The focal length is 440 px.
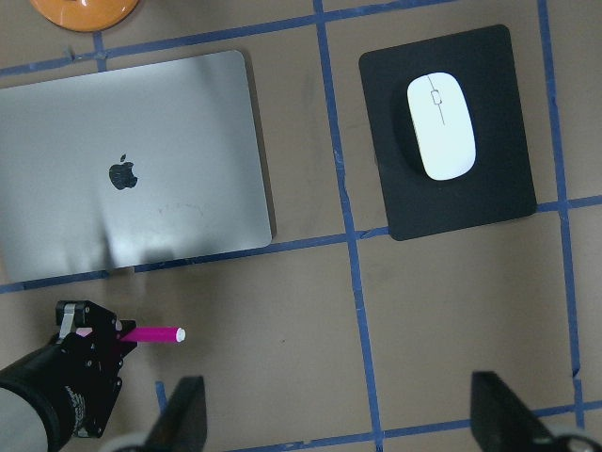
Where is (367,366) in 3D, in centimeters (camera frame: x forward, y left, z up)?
(51.0, -7.5, -16.4)

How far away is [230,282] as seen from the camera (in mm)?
503

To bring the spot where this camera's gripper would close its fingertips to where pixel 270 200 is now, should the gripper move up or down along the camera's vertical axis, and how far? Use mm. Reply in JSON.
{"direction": "up", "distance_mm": 87}

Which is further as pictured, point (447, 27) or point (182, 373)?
point (182, 373)

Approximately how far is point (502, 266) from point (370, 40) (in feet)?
0.95

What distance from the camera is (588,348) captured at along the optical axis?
19.79 inches

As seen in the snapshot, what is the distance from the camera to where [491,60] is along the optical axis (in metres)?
0.47

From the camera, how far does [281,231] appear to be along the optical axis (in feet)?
1.63

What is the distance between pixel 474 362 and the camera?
1.664 feet

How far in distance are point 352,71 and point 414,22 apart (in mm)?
84

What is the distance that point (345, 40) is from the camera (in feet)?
1.55

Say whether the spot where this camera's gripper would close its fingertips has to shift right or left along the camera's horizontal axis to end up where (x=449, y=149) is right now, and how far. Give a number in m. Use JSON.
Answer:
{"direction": "right", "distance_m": 0.141}

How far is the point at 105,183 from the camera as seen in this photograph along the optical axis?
48.8cm

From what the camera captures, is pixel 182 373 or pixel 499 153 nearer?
pixel 499 153

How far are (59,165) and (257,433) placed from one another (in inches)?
15.12

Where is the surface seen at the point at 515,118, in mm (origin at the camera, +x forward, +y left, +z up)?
(477, -232, 118)

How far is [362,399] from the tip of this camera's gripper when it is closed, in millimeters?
388

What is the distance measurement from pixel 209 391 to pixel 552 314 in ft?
1.34

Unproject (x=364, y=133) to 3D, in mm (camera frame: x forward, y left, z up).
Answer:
(482, -68, 102)

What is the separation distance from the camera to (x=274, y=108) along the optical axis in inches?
18.97

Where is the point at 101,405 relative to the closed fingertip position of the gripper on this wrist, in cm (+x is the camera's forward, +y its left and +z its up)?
(23.7, 19.5, -10.5)

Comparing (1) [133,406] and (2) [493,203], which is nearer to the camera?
(2) [493,203]

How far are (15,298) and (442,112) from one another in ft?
1.73

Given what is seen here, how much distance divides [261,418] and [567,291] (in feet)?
1.26

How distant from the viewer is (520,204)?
48.6cm
